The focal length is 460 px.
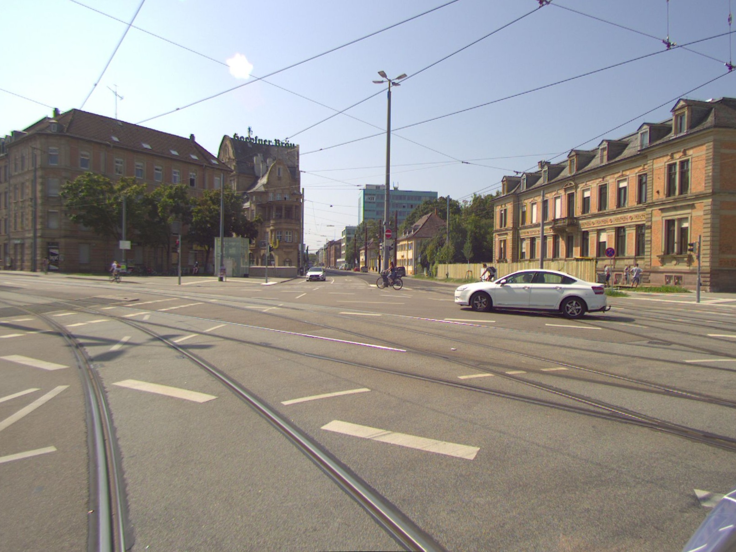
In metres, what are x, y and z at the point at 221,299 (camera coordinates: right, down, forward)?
(-6.05, 0.92, 18.91)

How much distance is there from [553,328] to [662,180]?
1238 inches

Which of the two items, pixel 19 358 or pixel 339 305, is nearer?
pixel 19 358

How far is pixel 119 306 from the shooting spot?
599 inches

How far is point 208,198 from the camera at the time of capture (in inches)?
2442

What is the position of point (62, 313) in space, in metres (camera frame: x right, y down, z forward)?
(-8.49, 1.02, 12.79)

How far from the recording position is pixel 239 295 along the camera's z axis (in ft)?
70.6

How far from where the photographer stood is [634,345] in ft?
29.1

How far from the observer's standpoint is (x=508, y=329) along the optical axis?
35.1ft

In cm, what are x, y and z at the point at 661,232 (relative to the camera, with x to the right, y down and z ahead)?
(2285, -326, 3528)

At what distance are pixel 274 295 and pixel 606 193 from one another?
3598 cm

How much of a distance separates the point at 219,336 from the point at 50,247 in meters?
54.8

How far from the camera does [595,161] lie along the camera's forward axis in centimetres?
4590

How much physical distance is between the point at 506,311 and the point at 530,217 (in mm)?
45784

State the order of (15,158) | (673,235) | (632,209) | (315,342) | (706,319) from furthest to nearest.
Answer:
(15,158) > (632,209) > (673,235) > (706,319) > (315,342)

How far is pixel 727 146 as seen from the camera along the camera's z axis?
3064 centimetres

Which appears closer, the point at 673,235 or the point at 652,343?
the point at 652,343

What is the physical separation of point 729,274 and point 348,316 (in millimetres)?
30655

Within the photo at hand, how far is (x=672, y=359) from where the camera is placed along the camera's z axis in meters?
7.40

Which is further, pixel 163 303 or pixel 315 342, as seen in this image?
pixel 163 303

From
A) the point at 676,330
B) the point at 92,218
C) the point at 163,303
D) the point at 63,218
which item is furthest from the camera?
the point at 63,218

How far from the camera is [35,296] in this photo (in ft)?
60.9

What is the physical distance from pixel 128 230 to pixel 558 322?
52.0 metres
